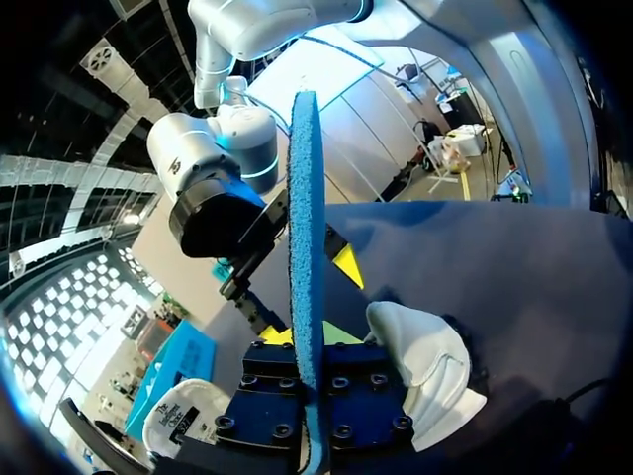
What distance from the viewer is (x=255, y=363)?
0.069 meters

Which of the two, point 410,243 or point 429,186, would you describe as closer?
point 410,243

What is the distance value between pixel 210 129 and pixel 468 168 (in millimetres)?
2078

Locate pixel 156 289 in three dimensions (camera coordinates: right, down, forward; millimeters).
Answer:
(-4078, 1213, 4163)

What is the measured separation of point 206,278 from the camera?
2.209 meters

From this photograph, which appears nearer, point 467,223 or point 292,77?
point 467,223

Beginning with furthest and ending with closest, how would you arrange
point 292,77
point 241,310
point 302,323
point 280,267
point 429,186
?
1. point 429,186
2. point 292,77
3. point 280,267
4. point 241,310
5. point 302,323

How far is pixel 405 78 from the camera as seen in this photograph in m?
1.810

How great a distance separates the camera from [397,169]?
7.491 ft

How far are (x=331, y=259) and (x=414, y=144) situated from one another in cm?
274.4

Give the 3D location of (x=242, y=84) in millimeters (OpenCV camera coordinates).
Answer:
(-214, -467, 462)

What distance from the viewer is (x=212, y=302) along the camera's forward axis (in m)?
2.281

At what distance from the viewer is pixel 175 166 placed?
197 mm

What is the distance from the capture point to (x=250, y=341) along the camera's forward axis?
0.439m

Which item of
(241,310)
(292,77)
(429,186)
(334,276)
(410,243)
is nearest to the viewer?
(241,310)

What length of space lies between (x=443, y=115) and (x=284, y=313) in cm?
248.2

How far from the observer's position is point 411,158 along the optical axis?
7.535 ft

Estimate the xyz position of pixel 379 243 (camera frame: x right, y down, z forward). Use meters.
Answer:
(0.117, 0.003, 0.367)

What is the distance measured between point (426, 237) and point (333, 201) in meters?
1.921

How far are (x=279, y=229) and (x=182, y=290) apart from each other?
260.2 cm

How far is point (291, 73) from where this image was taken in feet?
4.365

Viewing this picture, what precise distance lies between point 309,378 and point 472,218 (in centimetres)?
28.8

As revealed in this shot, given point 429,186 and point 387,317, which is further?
point 429,186
